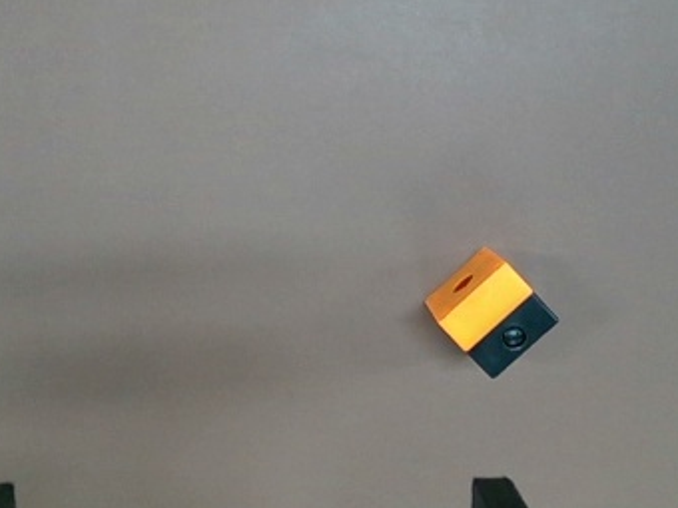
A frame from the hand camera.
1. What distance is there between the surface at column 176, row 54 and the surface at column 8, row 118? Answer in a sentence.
I get 15.6 centimetres.
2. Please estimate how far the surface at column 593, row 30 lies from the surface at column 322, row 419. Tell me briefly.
41.1 centimetres
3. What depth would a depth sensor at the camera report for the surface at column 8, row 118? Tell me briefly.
Maybe 64.3 centimetres.
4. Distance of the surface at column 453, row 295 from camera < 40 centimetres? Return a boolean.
false
